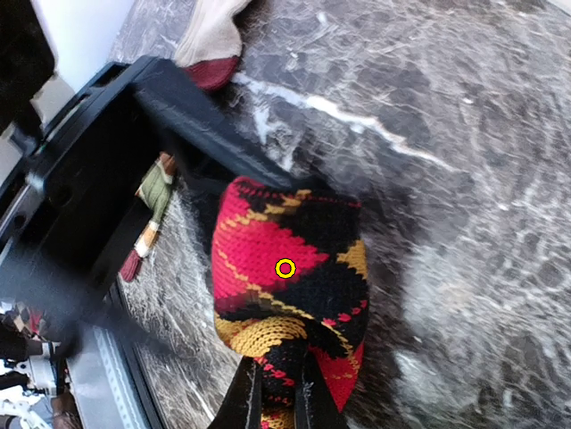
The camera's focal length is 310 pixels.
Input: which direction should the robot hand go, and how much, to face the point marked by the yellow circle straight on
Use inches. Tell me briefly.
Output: It needs 0.1 inches right and 1.7 inches up.
